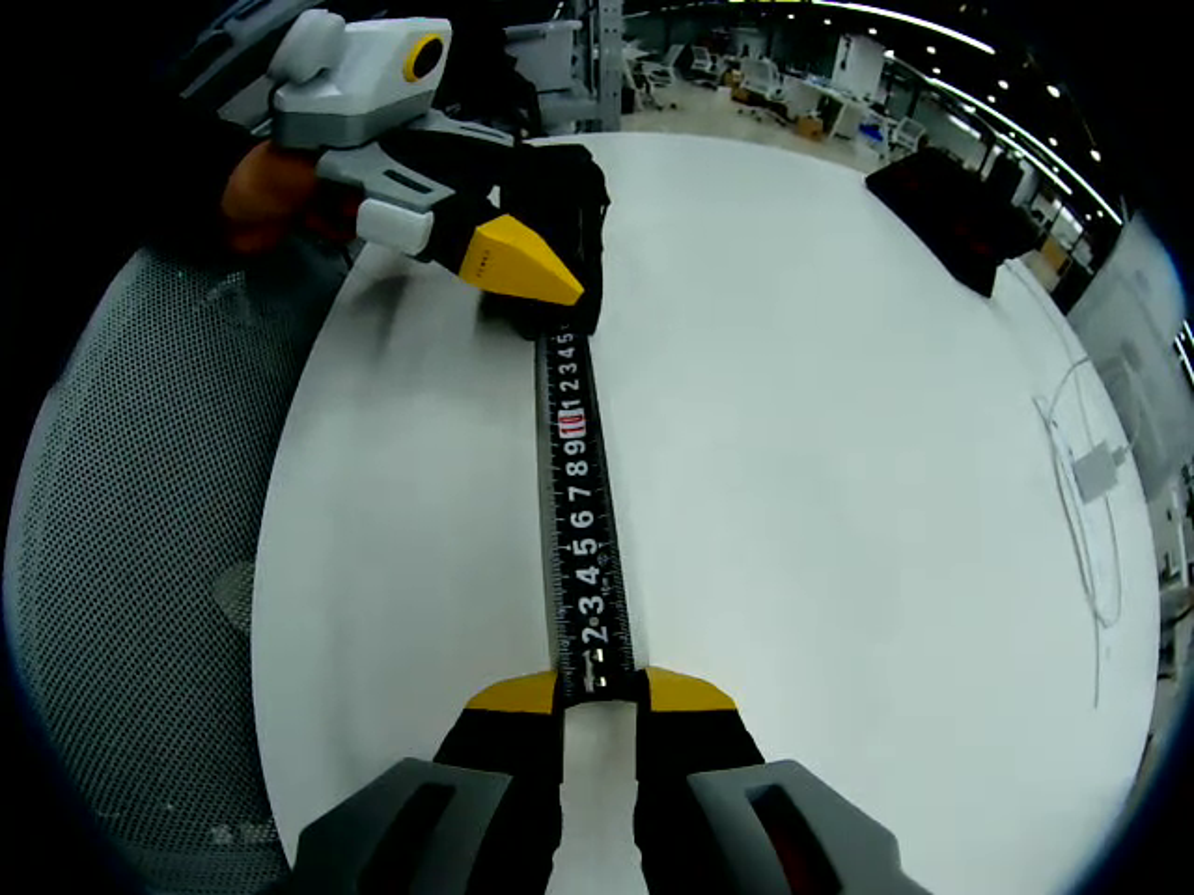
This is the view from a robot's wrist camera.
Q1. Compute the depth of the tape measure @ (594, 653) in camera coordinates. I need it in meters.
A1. 0.108m

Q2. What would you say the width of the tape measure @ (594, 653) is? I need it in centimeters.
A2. 2.2cm

